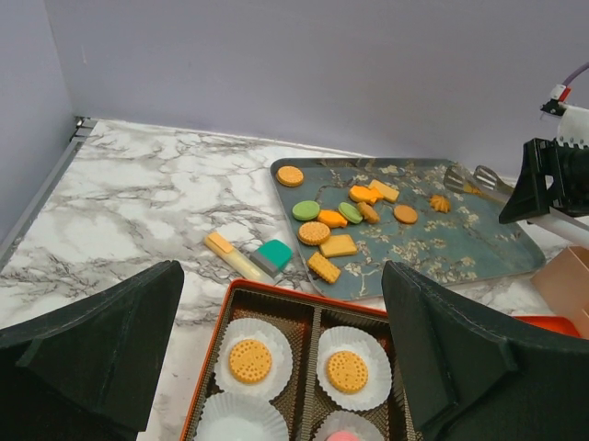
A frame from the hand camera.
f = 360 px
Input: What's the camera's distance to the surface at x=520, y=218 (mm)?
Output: 506
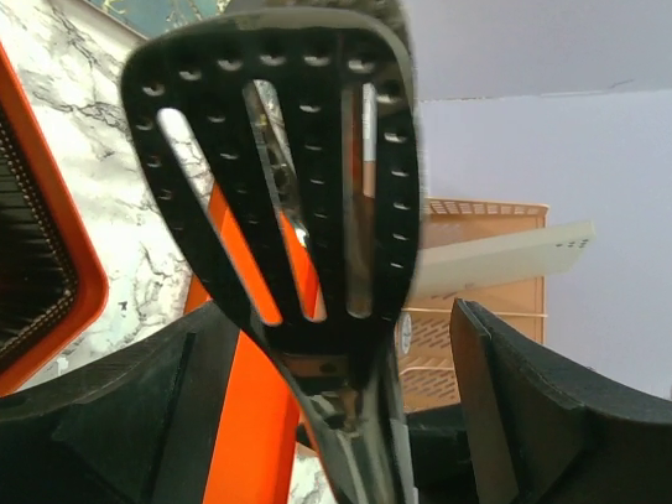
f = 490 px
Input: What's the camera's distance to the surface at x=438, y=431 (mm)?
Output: 187
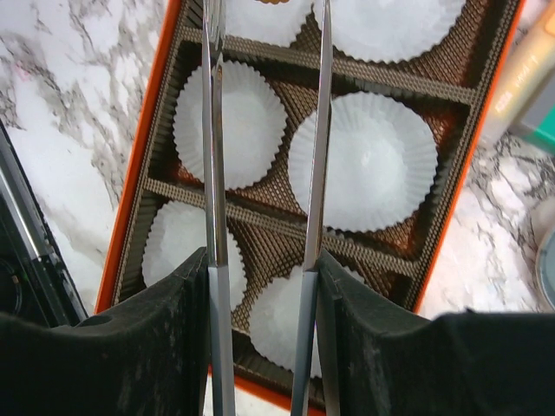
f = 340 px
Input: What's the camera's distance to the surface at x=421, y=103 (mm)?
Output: 209
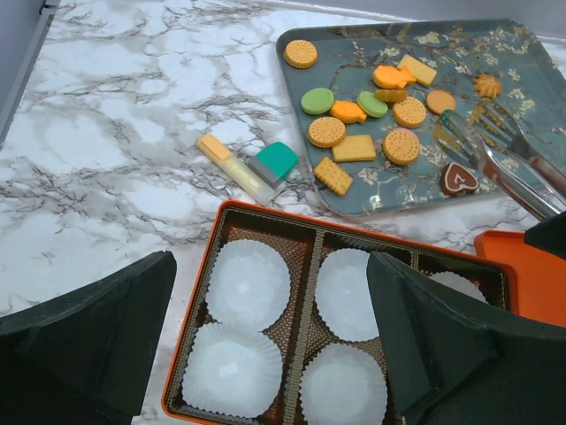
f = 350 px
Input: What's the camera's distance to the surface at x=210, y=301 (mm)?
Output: 345
